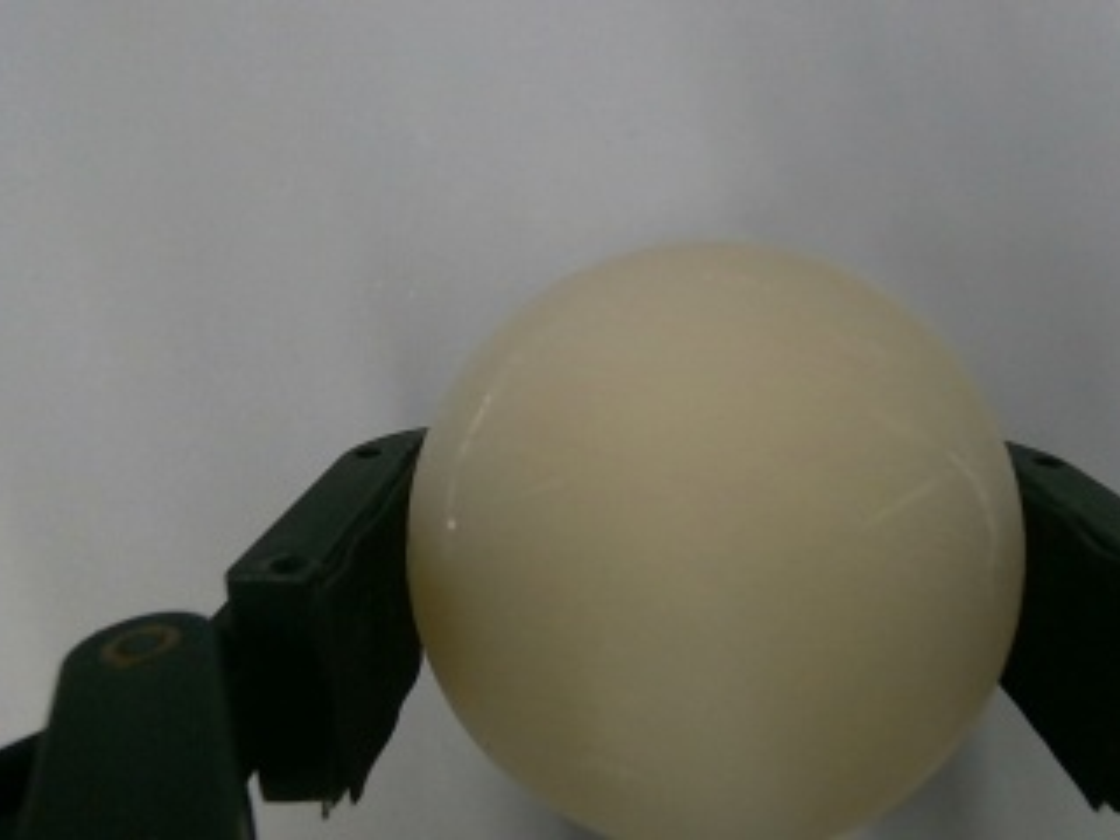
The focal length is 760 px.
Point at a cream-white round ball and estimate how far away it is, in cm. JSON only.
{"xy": [715, 519], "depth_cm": 7.1}
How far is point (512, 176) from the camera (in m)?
0.111
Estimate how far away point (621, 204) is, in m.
0.110
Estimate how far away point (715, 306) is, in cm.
7.4
